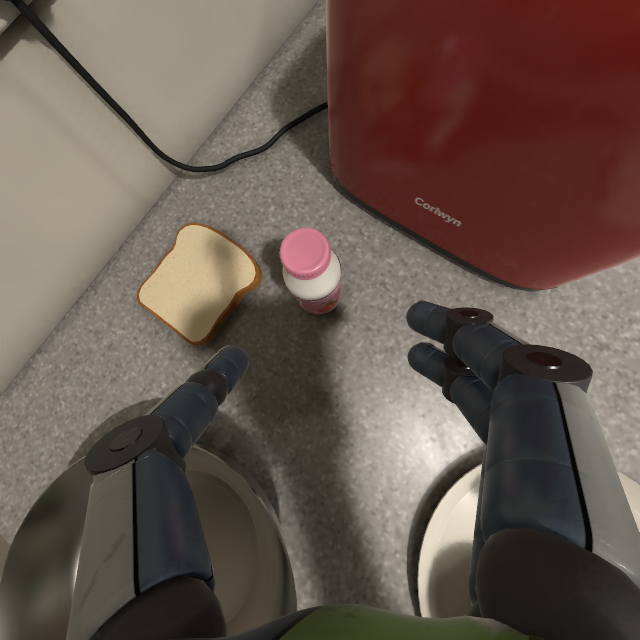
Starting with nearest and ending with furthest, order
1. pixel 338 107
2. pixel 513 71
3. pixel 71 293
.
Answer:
pixel 513 71, pixel 338 107, pixel 71 293

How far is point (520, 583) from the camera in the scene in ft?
0.10

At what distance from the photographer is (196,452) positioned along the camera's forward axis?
22.8 centimetres

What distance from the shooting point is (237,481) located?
225mm

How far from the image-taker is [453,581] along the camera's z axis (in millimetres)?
203

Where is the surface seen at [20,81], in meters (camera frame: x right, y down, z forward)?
(-0.207, -0.164, 0.167)

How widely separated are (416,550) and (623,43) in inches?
12.96

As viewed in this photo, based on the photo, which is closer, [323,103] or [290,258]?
[290,258]

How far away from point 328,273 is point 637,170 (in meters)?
0.16

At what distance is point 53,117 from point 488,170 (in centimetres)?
32.0

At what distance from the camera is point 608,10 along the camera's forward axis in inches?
3.28

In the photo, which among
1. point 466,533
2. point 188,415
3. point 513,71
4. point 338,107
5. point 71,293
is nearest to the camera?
point 188,415

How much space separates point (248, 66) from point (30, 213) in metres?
0.28

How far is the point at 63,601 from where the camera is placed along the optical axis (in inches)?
8.21

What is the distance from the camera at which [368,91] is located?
0.15 meters

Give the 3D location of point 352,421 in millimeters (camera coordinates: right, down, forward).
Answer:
(32, 99, 236)

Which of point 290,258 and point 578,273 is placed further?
point 578,273

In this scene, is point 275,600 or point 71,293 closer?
point 275,600

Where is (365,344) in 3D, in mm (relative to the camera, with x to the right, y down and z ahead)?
(46, 25, 246)

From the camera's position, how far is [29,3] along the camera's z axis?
15.4 centimetres

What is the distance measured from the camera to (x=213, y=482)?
0.761ft

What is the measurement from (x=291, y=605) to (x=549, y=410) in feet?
0.77

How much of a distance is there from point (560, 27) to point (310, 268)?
5.42 inches
